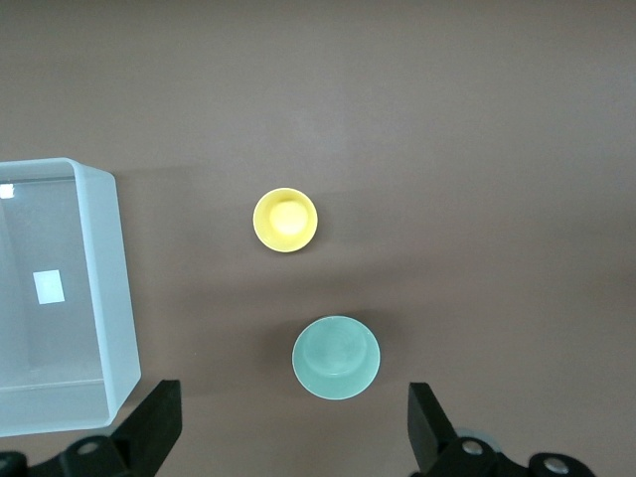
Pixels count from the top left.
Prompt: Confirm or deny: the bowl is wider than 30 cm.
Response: no

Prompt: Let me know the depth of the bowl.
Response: about 56.7 cm

